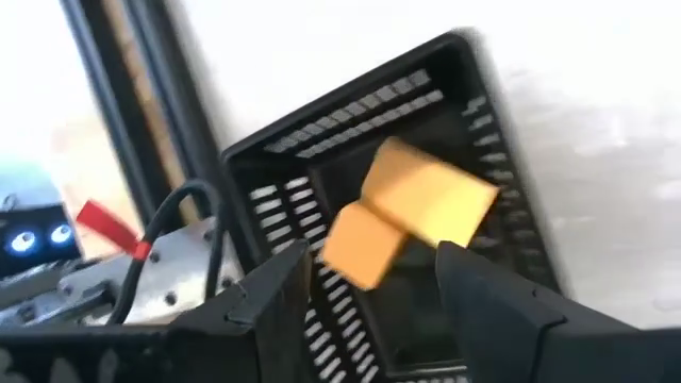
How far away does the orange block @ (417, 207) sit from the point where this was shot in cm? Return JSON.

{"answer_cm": 13.8}

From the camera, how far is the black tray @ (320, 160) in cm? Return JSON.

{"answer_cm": 18.5}

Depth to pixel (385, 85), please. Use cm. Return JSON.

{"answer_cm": 12.4}

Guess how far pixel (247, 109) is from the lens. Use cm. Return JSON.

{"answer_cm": 20.4}

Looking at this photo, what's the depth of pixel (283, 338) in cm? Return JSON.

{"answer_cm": 7.4}

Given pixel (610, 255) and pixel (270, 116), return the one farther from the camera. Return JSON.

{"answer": "pixel (270, 116)"}

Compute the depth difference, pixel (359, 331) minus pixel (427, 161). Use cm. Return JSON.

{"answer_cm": 5.0}

